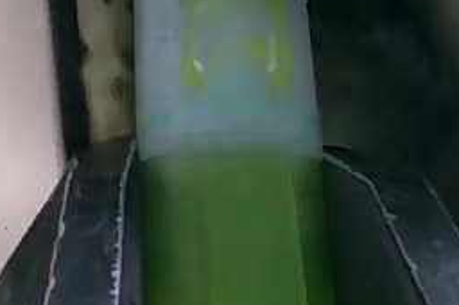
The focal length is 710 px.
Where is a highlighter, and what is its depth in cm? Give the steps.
Position in the image: (219, 15)
Endpoints: (135, 93), (314, 85)
Size in the image = sqrt((314 - 135)^2 + (93 - 85)^2) = 179 px
Actual size ≈ 2.3 cm
Distance from the camera = focal length * actual size / size in the image = 710 * 2.3 / 179 = 9.1 cm
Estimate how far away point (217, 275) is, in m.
0.078
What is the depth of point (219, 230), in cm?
8.0
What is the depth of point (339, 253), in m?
0.079
